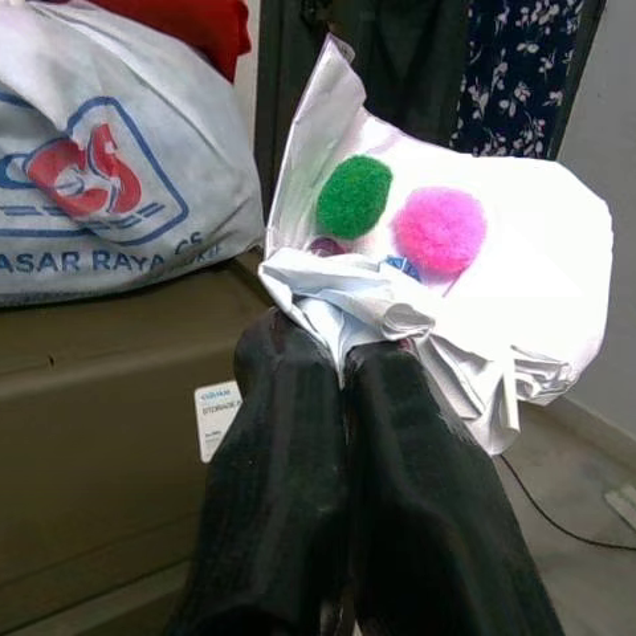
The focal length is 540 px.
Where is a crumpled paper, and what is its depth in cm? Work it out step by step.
Pixel: (535, 272)
Edges: (281, 172), (598, 350)
Size in pixels = √((598 − 281)² + (350 − 172)²) = 364 px
Real size ≈ 7.7 cm
Depth = focal length × real size / size in pixels = 540 × 7.7 / 364 = 11.4 cm
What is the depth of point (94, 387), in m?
0.318
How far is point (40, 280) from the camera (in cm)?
38.4
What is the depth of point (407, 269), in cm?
11.4
